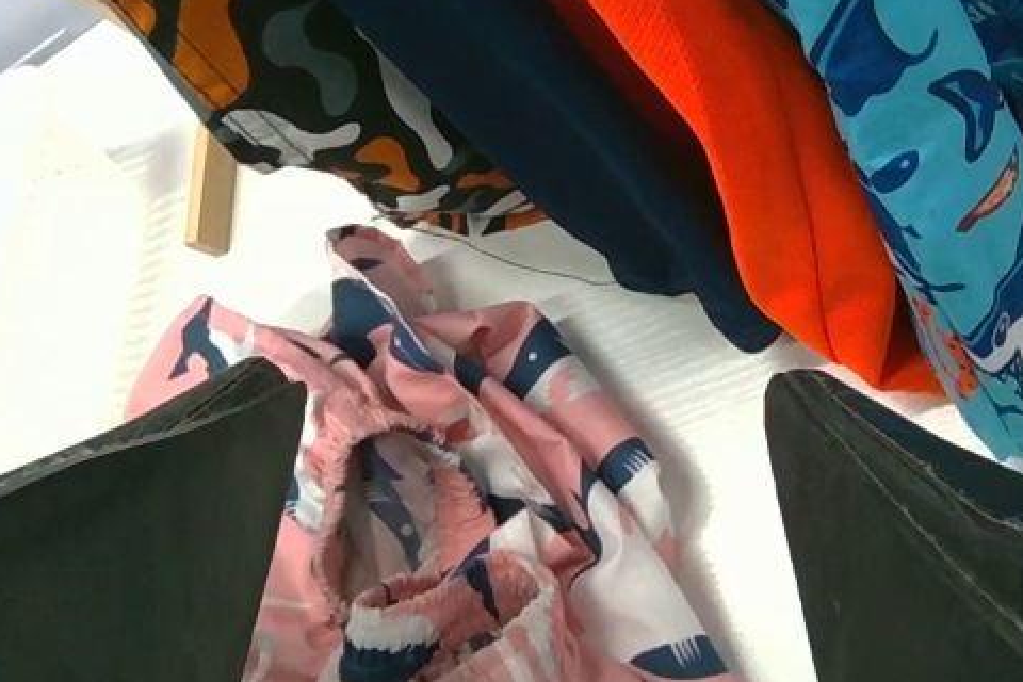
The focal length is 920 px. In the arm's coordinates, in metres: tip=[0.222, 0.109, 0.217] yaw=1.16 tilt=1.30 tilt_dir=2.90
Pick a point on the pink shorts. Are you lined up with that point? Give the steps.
Pink shorts: pixel (480, 561)
Going straight down, the gripper lands at: (863, 522)
Offset right in the image ≈ -0.130 m
Offset up in the image ≈ -0.012 m
Image right, in the arm's axes = (cos(yaw), sin(yaw)) = (cos(1.16), sin(1.16)) = (0.399, 0.917)
Image up, in the arm's axes = (-sin(yaw), cos(yaw)) = (-0.917, 0.399)
Move = offset right × image right + offset up × image up = -0.130 × (0.399, 0.917) + (-0.012) × (-0.917, 0.399) = (-0.041, -0.124) m
Goal = tip + move = (0.222, 0.109) + (-0.041, -0.124) = (0.181, -0.015) m
Length of the move = √((-0.041)² + (-0.124)²) = 0.131 m
Lined up (within 0.02 m)? 0.131 ≥ 0.02, so no
